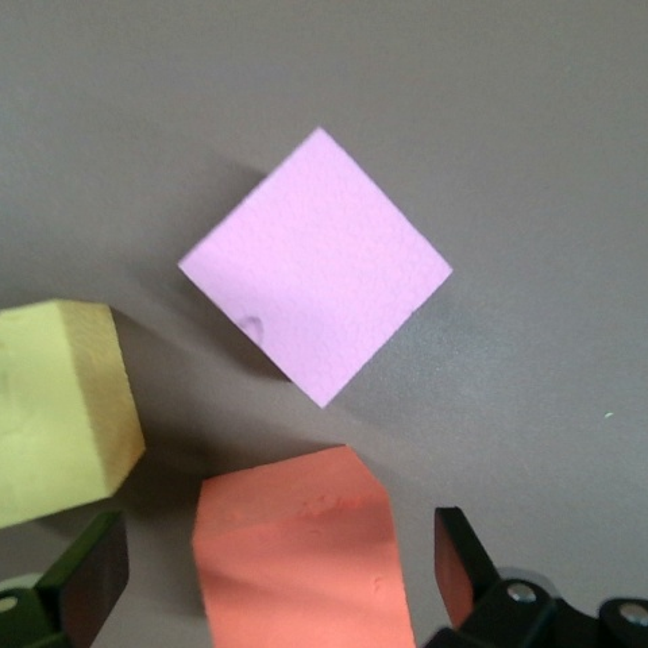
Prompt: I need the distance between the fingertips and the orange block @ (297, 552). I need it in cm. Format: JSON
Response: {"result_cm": 1.2}

